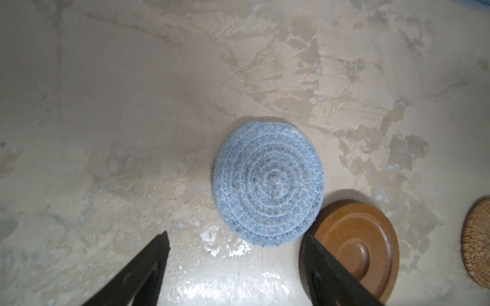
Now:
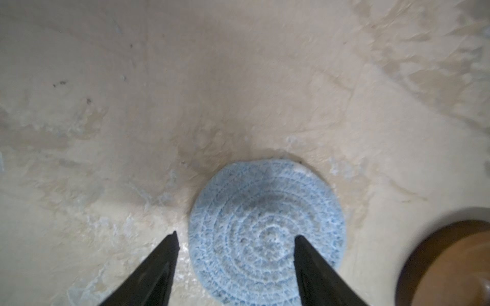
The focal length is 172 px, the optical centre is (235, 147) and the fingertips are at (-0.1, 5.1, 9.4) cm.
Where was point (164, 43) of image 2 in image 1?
[76, 93]
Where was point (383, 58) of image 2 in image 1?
[253, 92]
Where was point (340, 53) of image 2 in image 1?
[221, 91]
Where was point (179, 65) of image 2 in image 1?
[90, 108]
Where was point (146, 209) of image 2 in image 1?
[63, 235]
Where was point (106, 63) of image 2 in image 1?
[21, 112]
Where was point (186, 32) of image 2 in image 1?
[95, 83]
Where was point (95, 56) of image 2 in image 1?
[10, 107]
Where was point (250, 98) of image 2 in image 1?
[154, 128]
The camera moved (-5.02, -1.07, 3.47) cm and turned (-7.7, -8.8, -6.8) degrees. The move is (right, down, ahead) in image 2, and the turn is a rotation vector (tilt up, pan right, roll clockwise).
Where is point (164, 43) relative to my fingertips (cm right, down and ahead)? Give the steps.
In image 1: (76, 93)
Lens distortion: small
Corrected for the turn = (76, 93) rotated by (7.7, 8.8, 6.8) degrees = (120, 58)
Parallax in x = 120 − 164 = -44 px
Pixels from centre = 120 − 235 = -115 px
Depth = (focal length × move right − pixels from centre × move ahead) / parallax = (172 × (-5.02) − (-115) × 3.47) / (-44) = (-863.44 − (-399.05)) / (-44) = -464.39 / (-44) = 10.6 cm
Right of the camera ≈ -4.3 cm
Down from the camera ≈ -6.0 cm
From the fingertips = (right, down, depth) − fingertips = (-4.3, -6.0, 10.6) − (-0.1, 5.1, 9.4) = (-4.2, -11.1, 1.2) cm
Would the fingertips close on that exact spot? no
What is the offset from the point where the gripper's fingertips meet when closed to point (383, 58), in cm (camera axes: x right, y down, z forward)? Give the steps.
In image 1: (253, 92)
Lens distortion: small
Corrected for the turn = (253, 92) rotated by (7.7, 8.8, 6.8) degrees = (291, 67)
Parallax in x = 291 − 383 = -92 px
Pixels from centre = 291 − 235 = 56 px
Depth = (focal length × move right − pixels from centre × move ahead) / parallax = (172 × (-5.02) − 56 × 3.47) / (-92) = (-863.44 − 194.32) / (-92) = -1057.76 / (-92) = 11.5 cm
Right of the camera ≈ 10.0 cm
Down from the camera ≈ -5.6 cm
From the fingertips = (right, down, depth) − fingertips = (10.0, -5.6, 11.5) − (-0.1, 5.1, 9.4) = (10.1, -10.7, 2.1) cm
Would the fingertips close on that exact spot? no
